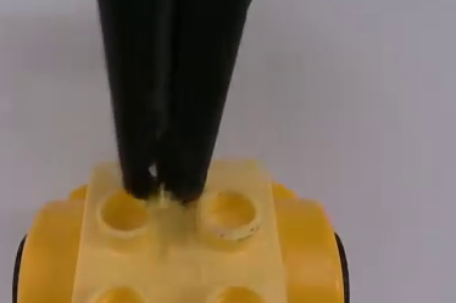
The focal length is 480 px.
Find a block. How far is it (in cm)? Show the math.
Pixel: (181, 297)
Edge pixels: (77, 270), (283, 270)
Apparent size = 283 − 77 = 206 px
Real size ≈ 2.8 cm
Depth = focal length × real size ÷ apparent size = 480 × 2.8 ÷ 206 = 6.5 cm
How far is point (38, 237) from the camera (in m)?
0.08
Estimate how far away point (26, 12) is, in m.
0.17
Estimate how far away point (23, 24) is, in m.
0.17
